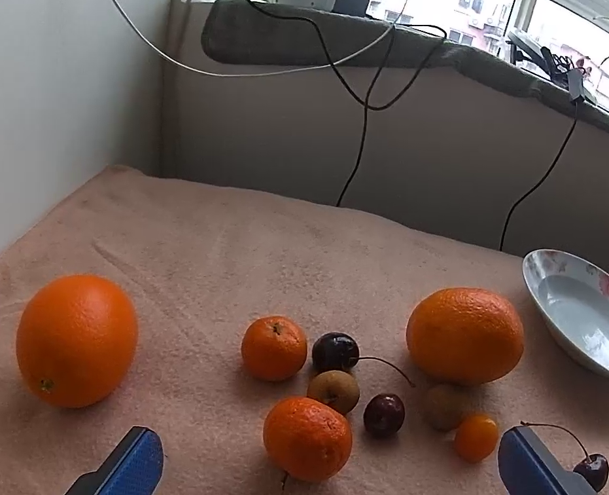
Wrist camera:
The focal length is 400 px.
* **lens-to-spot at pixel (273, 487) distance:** 16 centimeters
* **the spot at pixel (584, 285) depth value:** 34 centimeters
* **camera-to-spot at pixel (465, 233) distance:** 55 centimeters
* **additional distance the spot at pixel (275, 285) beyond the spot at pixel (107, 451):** 13 centimeters
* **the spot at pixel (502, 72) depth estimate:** 44 centimeters
